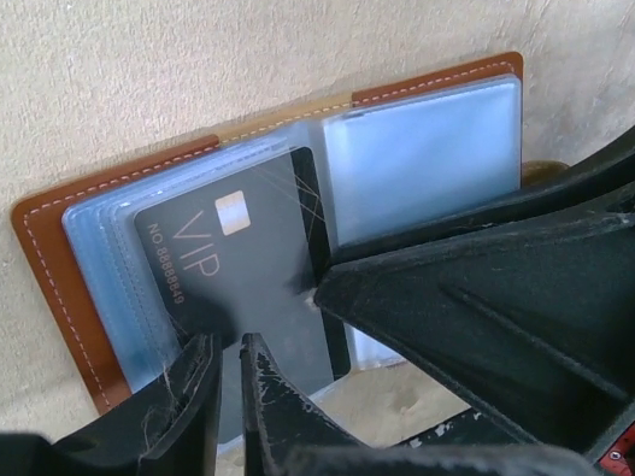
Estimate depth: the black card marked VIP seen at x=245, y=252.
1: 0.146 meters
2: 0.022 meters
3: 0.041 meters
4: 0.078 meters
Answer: 1: 0.146 meters
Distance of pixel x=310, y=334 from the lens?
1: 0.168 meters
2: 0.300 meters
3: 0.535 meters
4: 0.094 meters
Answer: 1: 0.168 meters
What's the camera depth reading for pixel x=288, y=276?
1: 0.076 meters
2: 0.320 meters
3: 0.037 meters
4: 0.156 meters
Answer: 4: 0.156 meters
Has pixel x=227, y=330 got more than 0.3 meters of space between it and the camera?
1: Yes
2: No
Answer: 2: No
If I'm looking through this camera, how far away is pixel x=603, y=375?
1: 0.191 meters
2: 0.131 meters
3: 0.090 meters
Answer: 2: 0.131 meters
